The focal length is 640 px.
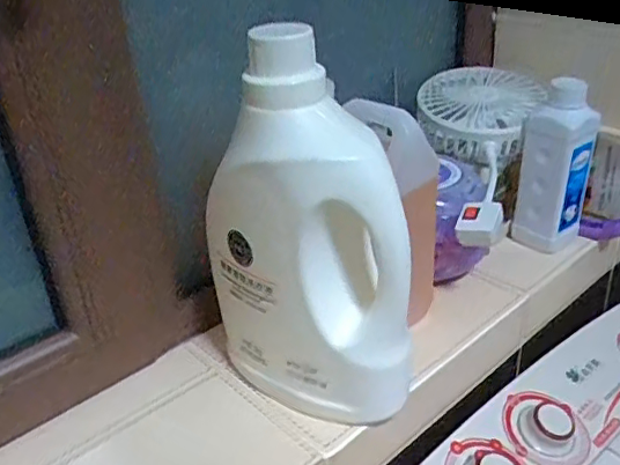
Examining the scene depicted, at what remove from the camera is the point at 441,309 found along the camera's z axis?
70.7cm

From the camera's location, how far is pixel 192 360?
0.642 metres

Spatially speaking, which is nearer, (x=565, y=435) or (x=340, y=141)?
(x=340, y=141)

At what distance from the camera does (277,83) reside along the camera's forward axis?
469mm

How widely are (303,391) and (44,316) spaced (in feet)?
0.777

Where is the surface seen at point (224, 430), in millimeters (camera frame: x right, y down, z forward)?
(-74, 173, 560)

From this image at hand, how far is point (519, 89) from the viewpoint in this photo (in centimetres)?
75.7

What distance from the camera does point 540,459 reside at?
2.068 ft

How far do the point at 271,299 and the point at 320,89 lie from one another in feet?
0.560

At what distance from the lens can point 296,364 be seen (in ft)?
1.774

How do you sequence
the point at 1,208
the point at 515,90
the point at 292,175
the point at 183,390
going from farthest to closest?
the point at 515,90
the point at 183,390
the point at 1,208
the point at 292,175

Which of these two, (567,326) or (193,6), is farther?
(567,326)

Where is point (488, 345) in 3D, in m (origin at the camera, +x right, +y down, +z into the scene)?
(0.191, 0.121, 0.689)

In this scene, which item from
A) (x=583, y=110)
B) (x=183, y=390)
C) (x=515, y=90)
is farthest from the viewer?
(x=515, y=90)

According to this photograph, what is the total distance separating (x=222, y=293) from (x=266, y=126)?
17.3cm

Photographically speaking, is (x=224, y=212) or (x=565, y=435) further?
(x=565, y=435)

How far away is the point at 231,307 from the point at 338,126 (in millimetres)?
197

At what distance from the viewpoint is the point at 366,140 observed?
1.563ft

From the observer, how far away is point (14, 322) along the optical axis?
566mm

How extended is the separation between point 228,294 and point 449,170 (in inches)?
11.65

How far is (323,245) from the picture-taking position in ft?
1.580

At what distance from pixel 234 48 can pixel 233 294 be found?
212 mm

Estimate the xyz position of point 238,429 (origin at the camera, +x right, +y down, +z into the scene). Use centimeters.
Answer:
(-6.2, 17.1, 56.0)
